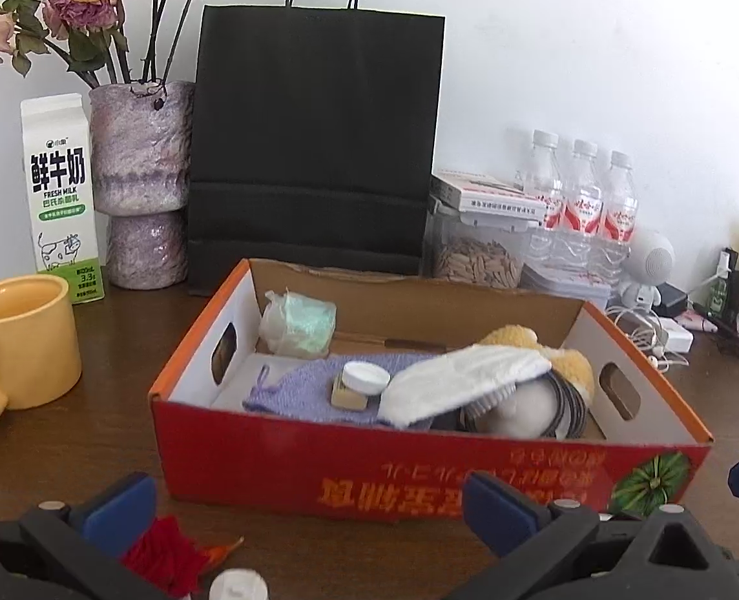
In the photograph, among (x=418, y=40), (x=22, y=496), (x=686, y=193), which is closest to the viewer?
(x=22, y=496)

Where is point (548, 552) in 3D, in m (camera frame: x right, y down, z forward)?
(0.033, 0.043, 0.072)

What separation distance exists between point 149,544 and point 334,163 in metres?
0.411

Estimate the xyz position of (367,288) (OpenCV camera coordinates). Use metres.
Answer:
(-0.002, -0.011, 0.435)

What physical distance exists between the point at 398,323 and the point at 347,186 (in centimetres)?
15.8

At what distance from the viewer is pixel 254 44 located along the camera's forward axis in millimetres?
445

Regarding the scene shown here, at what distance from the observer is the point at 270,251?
0.517m

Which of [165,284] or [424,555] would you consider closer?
[424,555]

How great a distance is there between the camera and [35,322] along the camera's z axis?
0.279 m

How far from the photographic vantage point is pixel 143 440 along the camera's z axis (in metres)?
0.286

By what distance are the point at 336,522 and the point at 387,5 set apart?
569 millimetres

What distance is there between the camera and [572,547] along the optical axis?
7.3 centimetres

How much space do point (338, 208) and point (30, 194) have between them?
1.070 feet

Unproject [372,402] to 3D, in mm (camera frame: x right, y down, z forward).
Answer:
(2, 63, 298)

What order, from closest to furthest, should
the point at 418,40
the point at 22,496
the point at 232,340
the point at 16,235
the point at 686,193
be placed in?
the point at 22,496
the point at 232,340
the point at 418,40
the point at 16,235
the point at 686,193

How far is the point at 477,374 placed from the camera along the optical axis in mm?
277

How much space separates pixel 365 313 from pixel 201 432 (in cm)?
24.3

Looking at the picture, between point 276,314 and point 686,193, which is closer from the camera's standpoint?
point 276,314

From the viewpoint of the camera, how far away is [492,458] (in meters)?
0.227

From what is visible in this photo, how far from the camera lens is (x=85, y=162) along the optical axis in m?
0.425

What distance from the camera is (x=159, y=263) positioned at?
0.519 meters

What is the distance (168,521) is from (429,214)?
43.9cm

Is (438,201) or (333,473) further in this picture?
(438,201)
